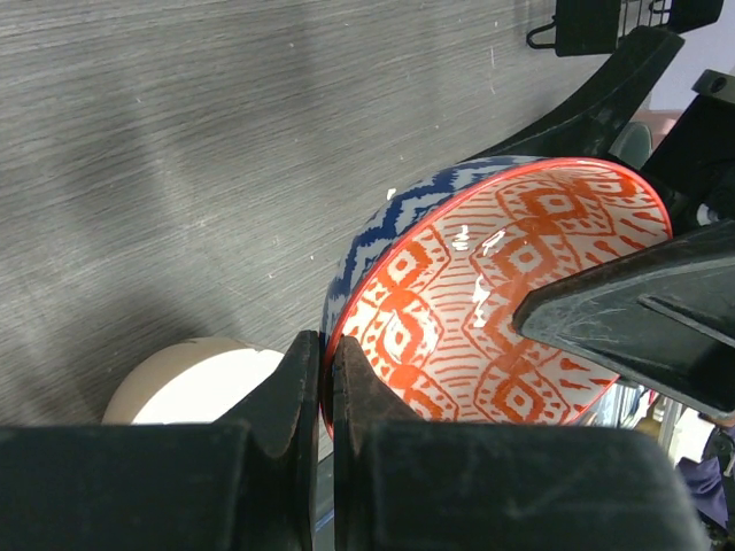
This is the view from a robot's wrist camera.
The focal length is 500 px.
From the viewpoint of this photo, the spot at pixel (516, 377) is 17.9 centimeters away.
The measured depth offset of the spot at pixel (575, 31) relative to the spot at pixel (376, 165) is 6.0 centimeters.
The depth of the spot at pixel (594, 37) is 40.6 centimeters.
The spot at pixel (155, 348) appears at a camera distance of 26.8 centimeters.
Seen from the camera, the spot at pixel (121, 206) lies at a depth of 23.4 centimeters.
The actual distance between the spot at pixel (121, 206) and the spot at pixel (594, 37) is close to 37.9 centimeters.
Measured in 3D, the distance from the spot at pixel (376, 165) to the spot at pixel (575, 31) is 21.1 centimeters.
